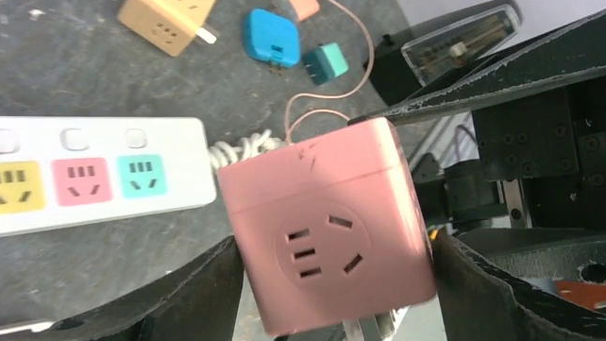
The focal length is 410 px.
Query: What's the approach distance from the fingertips to the long white power strip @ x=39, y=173, in cm?
Result: Measured along the approach axis, the fingertips are short of the long white power strip by 10.6cm.
Query: How far must the arm move sideways so the gripper is aligned with the long white power strip, in cm?
Result: Relative to the jaws, the side-to-side position of the long white power strip is 20.8cm left.
